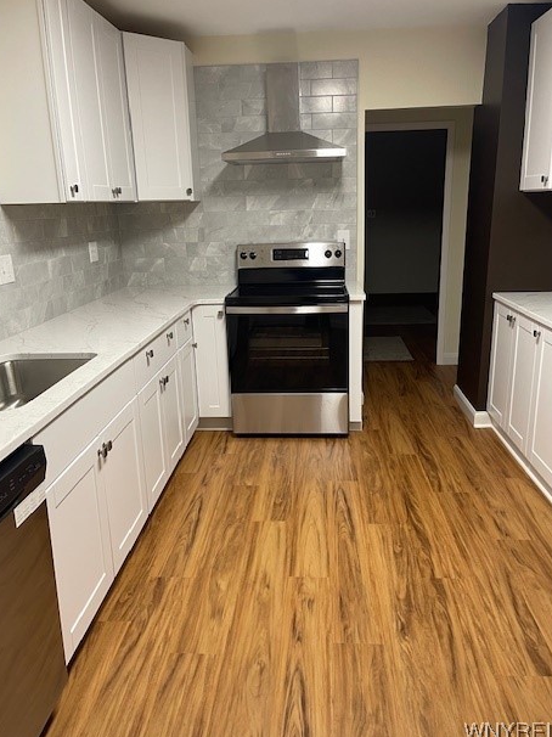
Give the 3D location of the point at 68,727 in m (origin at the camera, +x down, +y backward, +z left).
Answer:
(1.02, -1.61, 0.59)

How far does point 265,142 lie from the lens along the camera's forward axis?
338 cm

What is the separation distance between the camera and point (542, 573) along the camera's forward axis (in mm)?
2200

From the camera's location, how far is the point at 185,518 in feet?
8.75

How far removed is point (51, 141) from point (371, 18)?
6.64 feet

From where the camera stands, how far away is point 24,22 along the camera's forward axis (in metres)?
2.20

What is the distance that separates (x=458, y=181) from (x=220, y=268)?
203 centimetres

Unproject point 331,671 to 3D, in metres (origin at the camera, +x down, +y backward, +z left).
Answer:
(0.95, -1.78, -0.17)

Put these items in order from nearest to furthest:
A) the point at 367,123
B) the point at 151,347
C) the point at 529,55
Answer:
the point at 151,347
the point at 529,55
the point at 367,123

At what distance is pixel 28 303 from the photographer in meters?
2.59

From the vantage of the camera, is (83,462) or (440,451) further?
(440,451)

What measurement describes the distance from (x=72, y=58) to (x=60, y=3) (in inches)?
8.2

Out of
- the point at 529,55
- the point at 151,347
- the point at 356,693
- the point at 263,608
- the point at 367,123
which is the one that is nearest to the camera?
the point at 356,693

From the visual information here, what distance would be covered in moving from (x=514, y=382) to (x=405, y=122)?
2405 mm

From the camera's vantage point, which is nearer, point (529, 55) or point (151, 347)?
point (151, 347)

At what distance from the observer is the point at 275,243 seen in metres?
3.68

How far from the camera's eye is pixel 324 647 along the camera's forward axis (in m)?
1.87

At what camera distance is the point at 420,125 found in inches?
170

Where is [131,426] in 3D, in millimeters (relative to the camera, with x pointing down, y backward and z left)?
(232, -2273, 580)

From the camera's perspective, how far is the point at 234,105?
360cm

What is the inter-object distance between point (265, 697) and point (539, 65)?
3119mm

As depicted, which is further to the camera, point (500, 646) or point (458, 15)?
point (458, 15)

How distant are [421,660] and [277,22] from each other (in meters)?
3.29
